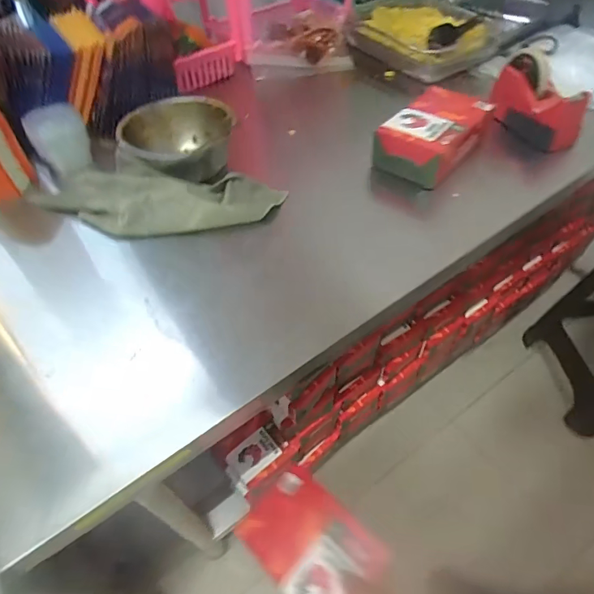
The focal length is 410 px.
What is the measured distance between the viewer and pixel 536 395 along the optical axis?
4.038 feet

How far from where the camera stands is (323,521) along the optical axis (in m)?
0.54

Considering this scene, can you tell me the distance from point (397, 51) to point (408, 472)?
39.52 inches

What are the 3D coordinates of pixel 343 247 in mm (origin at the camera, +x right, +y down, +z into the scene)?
(107, -114, 936)

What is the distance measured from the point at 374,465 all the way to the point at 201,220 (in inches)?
33.41

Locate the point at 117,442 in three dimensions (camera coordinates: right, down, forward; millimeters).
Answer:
(-431, 351, 981)

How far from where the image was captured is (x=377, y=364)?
2.815ft

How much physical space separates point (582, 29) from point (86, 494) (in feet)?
4.82

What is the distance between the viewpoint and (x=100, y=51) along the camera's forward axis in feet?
2.12

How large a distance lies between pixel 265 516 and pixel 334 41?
910 millimetres

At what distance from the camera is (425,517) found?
3.375 feet

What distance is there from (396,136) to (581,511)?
3.422ft

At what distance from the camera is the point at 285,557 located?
528mm

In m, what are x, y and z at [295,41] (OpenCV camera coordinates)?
(-0.003, -0.530, 0.844)

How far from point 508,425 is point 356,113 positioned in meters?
0.95

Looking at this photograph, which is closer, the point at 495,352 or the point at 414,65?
the point at 414,65

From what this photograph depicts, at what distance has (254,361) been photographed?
1101mm

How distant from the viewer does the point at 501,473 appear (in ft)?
3.58

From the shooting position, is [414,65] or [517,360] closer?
[414,65]

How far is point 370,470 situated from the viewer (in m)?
1.09

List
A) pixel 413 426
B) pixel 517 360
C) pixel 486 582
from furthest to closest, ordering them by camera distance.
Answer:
pixel 517 360, pixel 413 426, pixel 486 582

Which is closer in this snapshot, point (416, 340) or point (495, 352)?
point (416, 340)

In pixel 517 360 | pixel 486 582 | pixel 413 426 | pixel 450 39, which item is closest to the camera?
pixel 450 39
